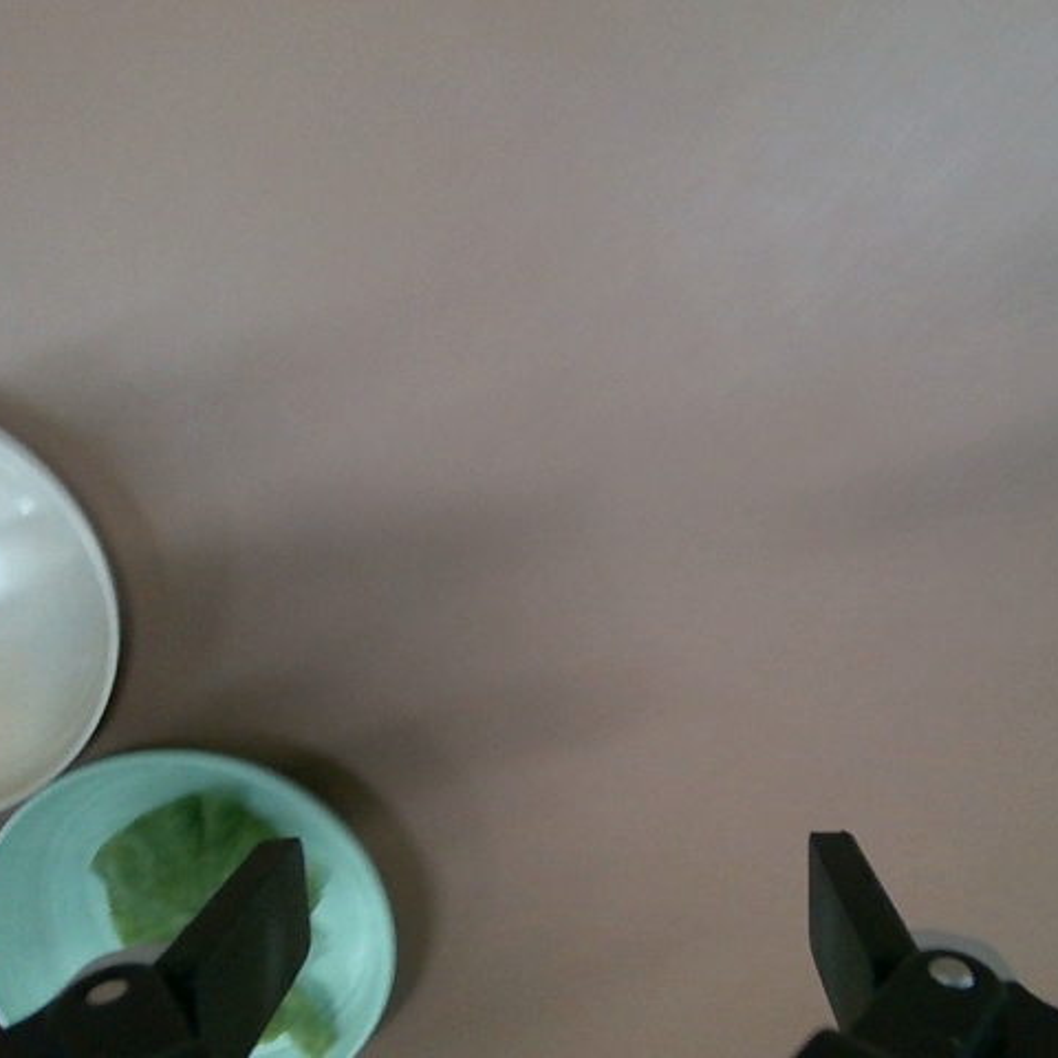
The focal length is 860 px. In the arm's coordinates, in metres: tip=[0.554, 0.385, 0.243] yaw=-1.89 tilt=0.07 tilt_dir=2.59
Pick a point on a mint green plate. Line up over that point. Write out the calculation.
Mint green plate: pixel (38, 882)
Spot straight below the gripper: (595, 567)
Offset right in the image ≈ -0.270 m
Offset up in the image ≈ -0.148 m
Image right, in the arm's axes = (cos(yaw), sin(yaw)) = (cos(-1.89), sin(-1.89)) = (-0.314, -0.949)
Image up, in the arm's axes = (-sin(yaw), cos(yaw)) = (0.949, -0.314)
Move = offset right × image right + offset up × image up = -0.270 × (-0.314, -0.949) + (-0.148) × (0.949, -0.314) = (-0.056, 0.303) m
Target = tip + move = (0.554, 0.385) + (-0.056, 0.303) = (0.498, 0.688) m
Distance to move = √((-0.056)² + 0.303²) = 0.308 m
Lined up to begin with (within 0.02 m)? 0.308 ≥ 0.02, so no
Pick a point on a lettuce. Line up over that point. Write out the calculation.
Lettuce: pixel (179, 862)
Spot straight below the gripper: (595, 567)
Offset right in the image ≈ -0.196 m
Offset up in the image ≈ -0.133 m
Image right, in the arm's axes = (cos(yaw), sin(yaw)) = (cos(-1.89), sin(-1.89)) = (-0.314, -0.949)
Image up, in the arm's axes = (-sin(yaw), cos(yaw)) = (0.949, -0.314)
Move = offset right × image right + offset up × image up = -0.196 × (-0.314, -0.949) + (-0.133) × (0.949, -0.314) = (-0.065, 0.228) m
Target = tip + move = (0.554, 0.385) + (-0.065, 0.228) = (0.489, 0.613) m
Distance to move = √((-0.065)² + 0.228²) = 0.237 m
Lined up to begin with (within 0.02 m)? 0.237 ≥ 0.02, so no
